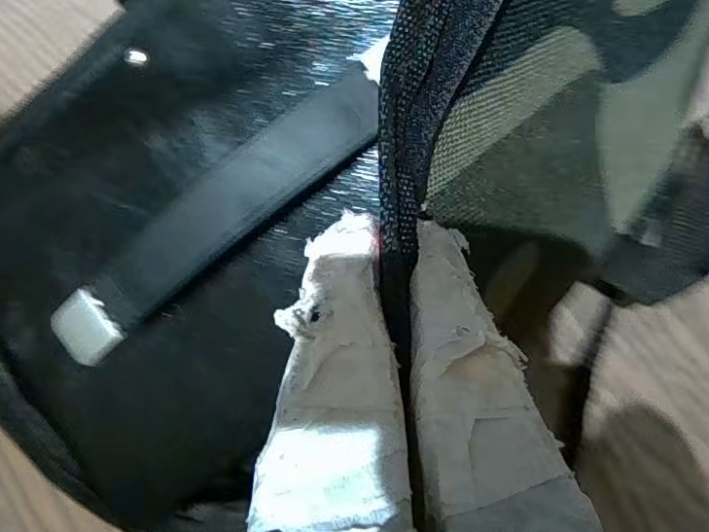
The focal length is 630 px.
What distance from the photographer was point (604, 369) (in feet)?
1.238

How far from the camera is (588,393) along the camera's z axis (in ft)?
1.245

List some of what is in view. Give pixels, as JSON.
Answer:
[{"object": "case", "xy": [176, 164]}, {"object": "camouflage cloth", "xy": [564, 69]}]

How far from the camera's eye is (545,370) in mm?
383

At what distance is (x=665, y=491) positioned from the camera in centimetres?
37.3

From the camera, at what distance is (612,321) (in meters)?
0.375

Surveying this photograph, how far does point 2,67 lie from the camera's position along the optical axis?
44.7 cm

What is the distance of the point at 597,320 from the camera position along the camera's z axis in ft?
1.236
